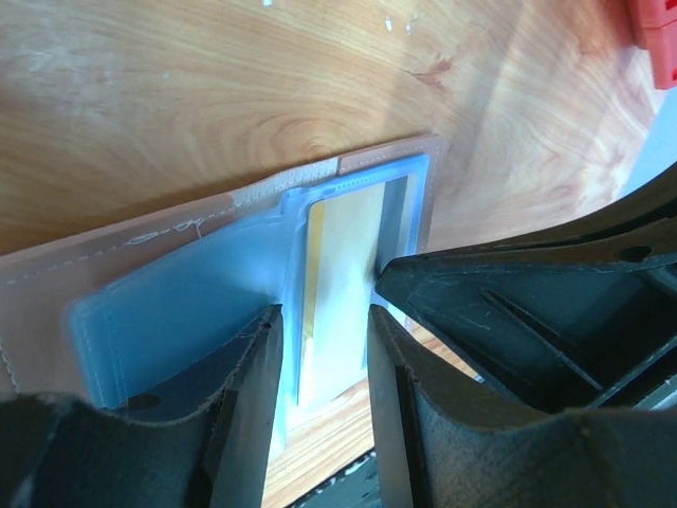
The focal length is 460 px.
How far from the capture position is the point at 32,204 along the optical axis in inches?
3.36

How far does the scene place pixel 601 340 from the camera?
15.4cm

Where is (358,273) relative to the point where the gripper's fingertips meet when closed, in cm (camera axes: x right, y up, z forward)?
(1.3, 1.2, 2.6)

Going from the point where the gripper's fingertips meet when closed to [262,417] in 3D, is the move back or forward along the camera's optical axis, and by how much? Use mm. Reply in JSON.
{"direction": "back", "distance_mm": 47}

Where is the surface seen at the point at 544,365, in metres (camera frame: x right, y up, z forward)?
(0.072, -0.039, 0.161)

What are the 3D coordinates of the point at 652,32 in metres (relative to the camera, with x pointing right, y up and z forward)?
(0.182, 0.129, 0.270)

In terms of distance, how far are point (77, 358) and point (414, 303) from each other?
0.108m

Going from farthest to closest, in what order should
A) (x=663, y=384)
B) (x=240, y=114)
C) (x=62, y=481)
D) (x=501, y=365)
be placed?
(x=501, y=365) → (x=663, y=384) → (x=240, y=114) → (x=62, y=481)

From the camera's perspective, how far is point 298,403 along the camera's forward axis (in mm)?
185

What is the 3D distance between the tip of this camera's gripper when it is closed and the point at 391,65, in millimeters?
84

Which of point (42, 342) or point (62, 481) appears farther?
point (42, 342)

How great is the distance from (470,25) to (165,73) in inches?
5.04

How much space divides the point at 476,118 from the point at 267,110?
12.2cm

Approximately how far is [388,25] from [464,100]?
6.5 cm

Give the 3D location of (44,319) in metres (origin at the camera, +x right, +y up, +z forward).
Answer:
(-0.061, -0.014, 0.093)

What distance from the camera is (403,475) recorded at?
0.076 m

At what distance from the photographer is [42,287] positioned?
0.091m

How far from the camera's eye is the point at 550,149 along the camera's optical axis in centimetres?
30.4

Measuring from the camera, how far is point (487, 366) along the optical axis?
0.164 metres

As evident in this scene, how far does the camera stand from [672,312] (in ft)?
0.456

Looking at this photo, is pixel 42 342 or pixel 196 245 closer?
pixel 42 342

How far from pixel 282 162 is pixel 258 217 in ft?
0.057

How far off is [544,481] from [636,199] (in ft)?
0.520

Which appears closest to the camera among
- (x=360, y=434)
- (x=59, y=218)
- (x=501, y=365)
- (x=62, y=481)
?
(x=62, y=481)

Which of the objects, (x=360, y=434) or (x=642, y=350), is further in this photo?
(x=360, y=434)

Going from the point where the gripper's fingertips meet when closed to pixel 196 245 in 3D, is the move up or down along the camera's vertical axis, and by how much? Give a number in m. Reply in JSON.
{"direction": "up", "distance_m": 0.021}

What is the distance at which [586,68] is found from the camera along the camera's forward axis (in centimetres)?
29.4
